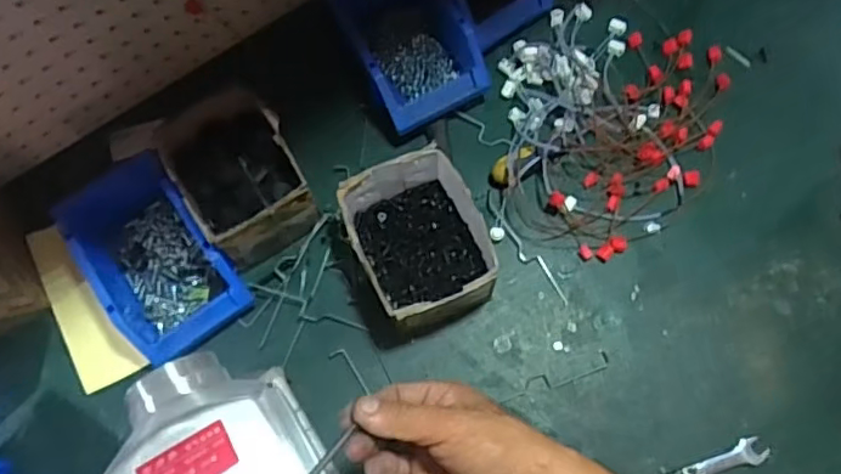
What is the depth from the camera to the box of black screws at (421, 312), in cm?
66.5
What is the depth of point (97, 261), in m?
0.643
